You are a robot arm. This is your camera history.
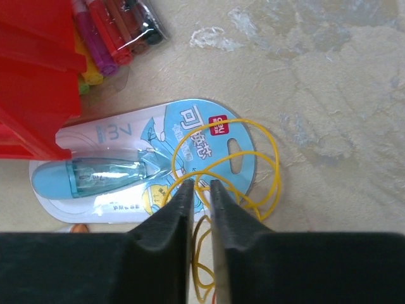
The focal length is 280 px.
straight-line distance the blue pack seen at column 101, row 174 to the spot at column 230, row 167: 0.083 m
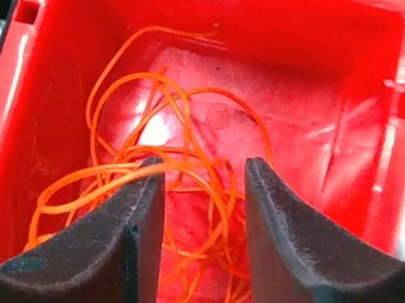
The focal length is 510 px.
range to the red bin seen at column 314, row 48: 0.181 m
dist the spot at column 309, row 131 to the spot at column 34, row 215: 0.116 m
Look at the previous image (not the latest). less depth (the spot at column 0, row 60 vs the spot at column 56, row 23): the spot at column 0, row 60
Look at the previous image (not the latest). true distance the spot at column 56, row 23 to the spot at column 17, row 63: 0.042 m
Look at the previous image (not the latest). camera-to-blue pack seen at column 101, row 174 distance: 0.178 m
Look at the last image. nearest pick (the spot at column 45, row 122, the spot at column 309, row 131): the spot at column 45, row 122
